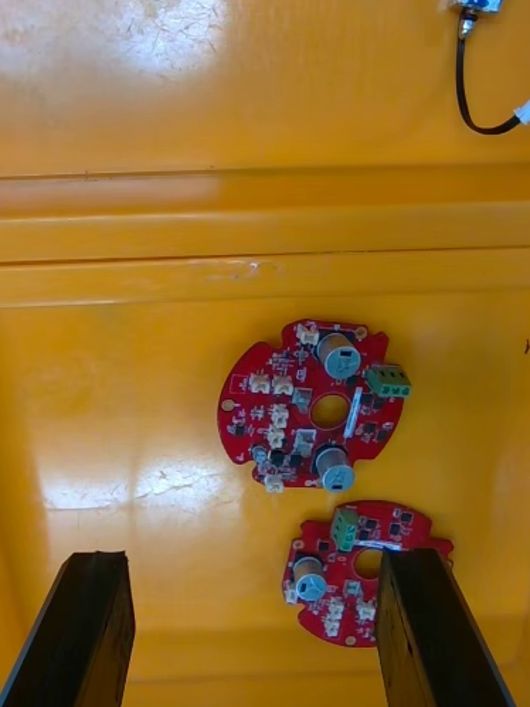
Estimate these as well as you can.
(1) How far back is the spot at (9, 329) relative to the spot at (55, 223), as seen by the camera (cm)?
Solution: roughly 8.3 cm
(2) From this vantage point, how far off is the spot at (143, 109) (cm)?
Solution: roughly 22.0 cm
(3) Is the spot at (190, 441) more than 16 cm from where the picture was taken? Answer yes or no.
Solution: yes
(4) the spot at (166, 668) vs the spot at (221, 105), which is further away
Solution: the spot at (166, 668)
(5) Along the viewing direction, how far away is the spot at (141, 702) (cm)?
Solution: roughly 35.3 cm
